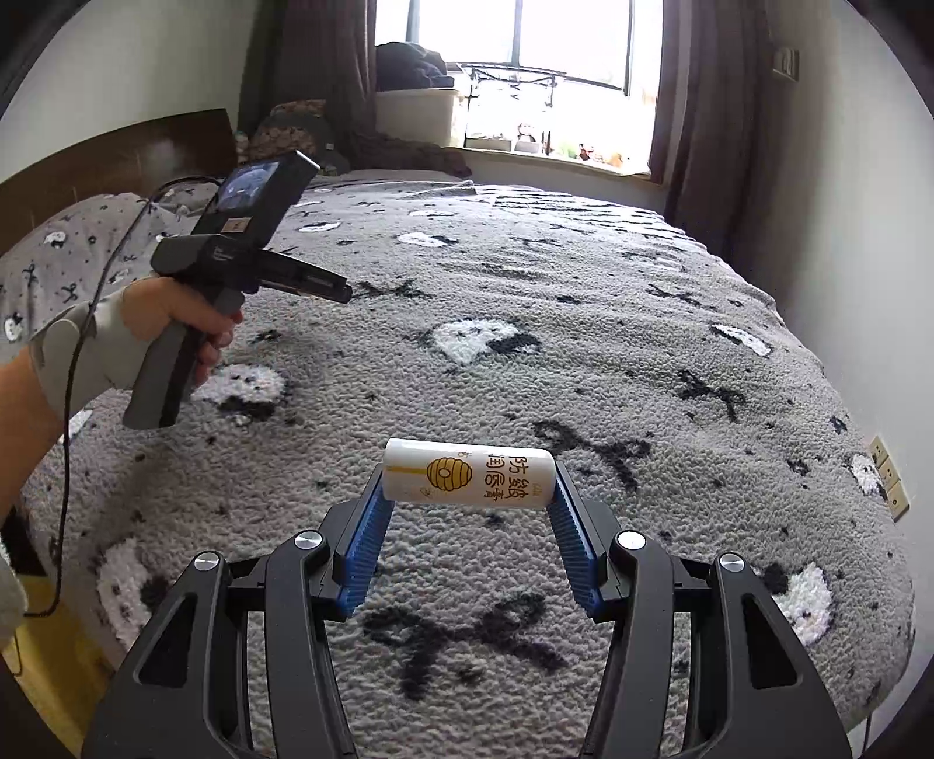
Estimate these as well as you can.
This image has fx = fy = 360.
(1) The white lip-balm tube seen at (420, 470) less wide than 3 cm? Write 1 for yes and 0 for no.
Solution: 1
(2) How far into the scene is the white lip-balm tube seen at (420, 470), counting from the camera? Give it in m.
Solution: 0.104 m
